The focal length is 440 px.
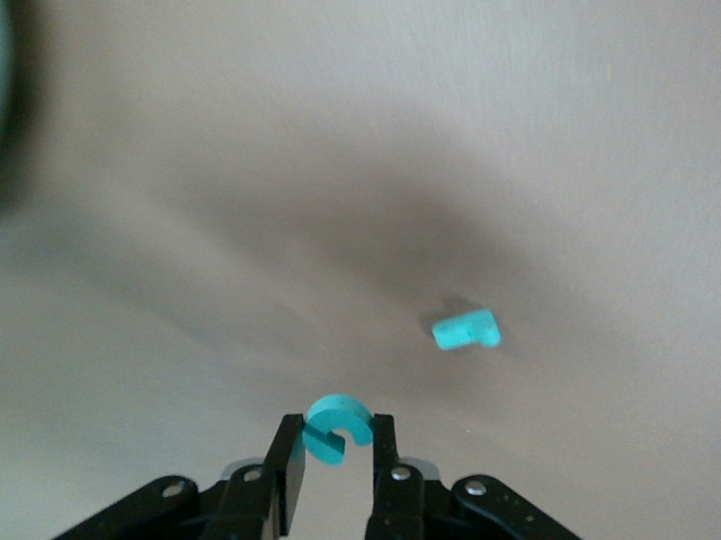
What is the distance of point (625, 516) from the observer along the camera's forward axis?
21.4 cm

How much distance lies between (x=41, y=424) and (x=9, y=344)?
0.048 m

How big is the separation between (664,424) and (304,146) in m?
0.197

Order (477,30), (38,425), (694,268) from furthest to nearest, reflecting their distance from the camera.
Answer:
1. (38,425)
2. (694,268)
3. (477,30)

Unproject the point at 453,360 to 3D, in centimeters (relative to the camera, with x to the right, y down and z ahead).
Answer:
(3.9, 3.8, 19.2)

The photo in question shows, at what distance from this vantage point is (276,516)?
119 millimetres

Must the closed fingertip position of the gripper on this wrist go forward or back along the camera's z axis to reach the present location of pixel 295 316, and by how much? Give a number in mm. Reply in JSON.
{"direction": "forward", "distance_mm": 27}

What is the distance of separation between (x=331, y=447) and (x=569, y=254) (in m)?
0.116

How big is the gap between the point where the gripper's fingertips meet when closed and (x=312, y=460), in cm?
6.6

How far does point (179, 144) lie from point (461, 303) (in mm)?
129

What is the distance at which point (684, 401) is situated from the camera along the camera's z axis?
18.8cm

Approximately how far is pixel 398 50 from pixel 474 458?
0.182 meters

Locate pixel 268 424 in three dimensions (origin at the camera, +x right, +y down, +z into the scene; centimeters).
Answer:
(-4.7, 7.4, 21.4)

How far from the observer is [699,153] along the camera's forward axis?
15.3 cm

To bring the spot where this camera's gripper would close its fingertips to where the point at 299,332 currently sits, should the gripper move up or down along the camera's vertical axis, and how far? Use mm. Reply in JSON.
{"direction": "up", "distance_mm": 37}

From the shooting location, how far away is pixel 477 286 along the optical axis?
7.03 inches

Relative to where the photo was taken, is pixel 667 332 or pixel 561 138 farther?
pixel 667 332

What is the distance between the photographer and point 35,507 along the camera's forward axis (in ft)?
0.831

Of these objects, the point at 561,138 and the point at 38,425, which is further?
the point at 38,425

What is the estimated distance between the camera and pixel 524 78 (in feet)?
0.492

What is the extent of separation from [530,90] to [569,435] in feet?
0.499

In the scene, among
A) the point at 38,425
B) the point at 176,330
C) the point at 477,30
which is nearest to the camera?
the point at 477,30

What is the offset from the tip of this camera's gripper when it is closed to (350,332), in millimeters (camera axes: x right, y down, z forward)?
(5, -37, 27)

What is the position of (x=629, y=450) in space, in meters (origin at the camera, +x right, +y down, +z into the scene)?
(0.123, 0.081, 0.200)

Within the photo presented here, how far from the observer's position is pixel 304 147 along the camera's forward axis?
0.543 ft

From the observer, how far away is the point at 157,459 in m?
0.230
